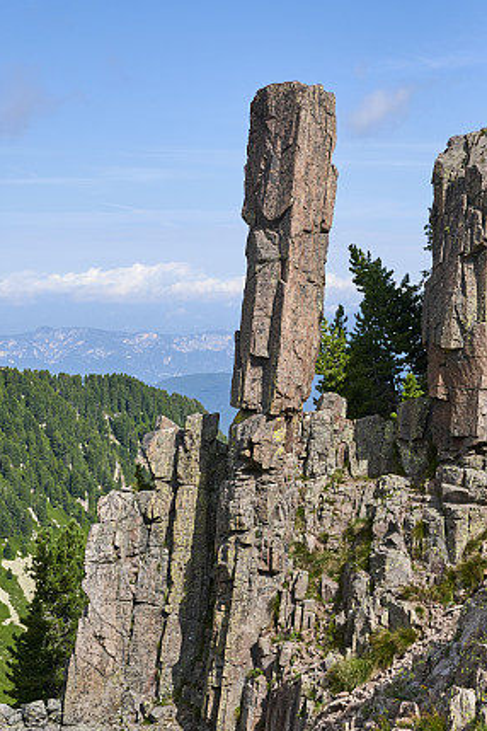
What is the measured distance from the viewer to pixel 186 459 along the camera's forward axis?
41.5 m

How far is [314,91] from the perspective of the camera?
39888mm

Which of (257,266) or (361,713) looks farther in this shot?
(257,266)

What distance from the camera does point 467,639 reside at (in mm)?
20871

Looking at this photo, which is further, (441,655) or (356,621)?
(356,621)

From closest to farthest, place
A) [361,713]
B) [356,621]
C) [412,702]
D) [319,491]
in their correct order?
[412,702] → [361,713] → [356,621] → [319,491]

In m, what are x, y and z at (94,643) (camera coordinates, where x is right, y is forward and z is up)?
(-6.81, 39.32, -12.80)

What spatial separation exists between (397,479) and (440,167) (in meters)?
15.9

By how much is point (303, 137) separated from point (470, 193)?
8.19 meters

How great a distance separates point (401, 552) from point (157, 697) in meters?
14.2

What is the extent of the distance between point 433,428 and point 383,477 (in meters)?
3.28

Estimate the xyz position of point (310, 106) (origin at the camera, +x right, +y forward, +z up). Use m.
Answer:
(3.17, 39.84, 11.96)

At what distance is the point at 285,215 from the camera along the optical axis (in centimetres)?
4030

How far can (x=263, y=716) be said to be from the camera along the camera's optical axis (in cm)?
3399

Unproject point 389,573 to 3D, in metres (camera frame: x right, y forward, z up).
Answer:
(5.77, 32.94, -8.26)

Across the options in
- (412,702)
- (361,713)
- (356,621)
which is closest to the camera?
(412,702)

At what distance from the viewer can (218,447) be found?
41.9 meters

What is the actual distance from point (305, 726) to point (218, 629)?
7.79 meters

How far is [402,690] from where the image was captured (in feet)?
76.6

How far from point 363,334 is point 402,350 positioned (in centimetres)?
231

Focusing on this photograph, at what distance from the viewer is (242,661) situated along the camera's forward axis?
35910 mm

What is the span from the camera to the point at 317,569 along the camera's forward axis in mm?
36185
